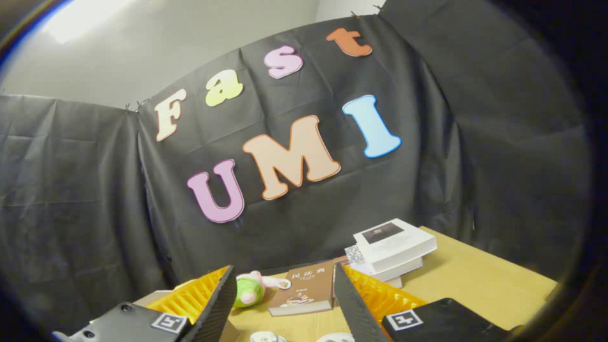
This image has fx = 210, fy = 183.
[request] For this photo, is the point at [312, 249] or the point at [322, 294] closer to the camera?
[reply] Of the point at [322, 294] and the point at [312, 249], the one nearer the lens is the point at [322, 294].
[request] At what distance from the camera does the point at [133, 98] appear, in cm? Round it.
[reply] The distance from the camera to the point at [133, 98] is 112 cm.
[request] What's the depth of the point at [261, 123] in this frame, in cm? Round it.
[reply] The depth of the point at [261, 123] is 101 cm.
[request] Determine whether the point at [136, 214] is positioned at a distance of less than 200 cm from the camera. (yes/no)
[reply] Yes.
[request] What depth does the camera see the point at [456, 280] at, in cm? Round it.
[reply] In this image, the depth of the point at [456, 280] is roughly 31 cm.
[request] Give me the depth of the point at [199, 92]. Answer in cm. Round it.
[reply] Measured from the camera, the point at [199, 92] is 111 cm away.
